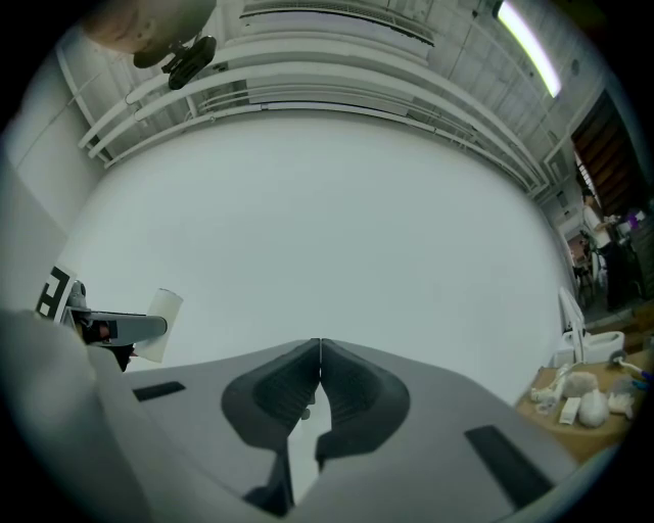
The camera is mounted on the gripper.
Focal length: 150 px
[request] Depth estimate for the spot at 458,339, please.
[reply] Around 35.7 cm.
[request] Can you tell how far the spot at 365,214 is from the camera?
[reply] Around 49.3 cm.
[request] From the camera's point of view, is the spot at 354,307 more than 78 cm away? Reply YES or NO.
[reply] NO.
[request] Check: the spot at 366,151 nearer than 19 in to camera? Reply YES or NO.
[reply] NO.
